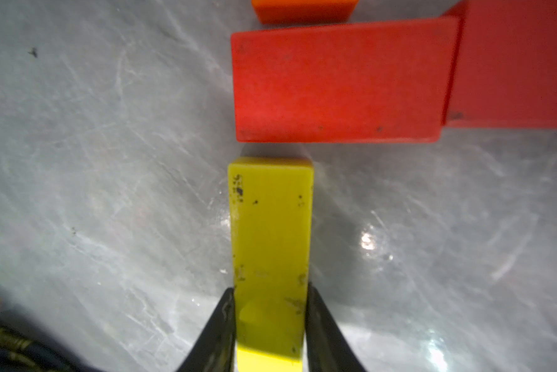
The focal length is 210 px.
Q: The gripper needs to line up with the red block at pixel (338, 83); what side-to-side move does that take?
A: 0.8 inches to the right
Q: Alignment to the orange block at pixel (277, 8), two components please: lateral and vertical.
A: 0.1 inches to the right and 4.0 inches up
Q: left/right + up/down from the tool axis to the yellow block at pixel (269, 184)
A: 0.1 inches to the right and 2.2 inches up
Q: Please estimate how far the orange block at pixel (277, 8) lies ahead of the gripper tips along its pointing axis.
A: 0.5 inches
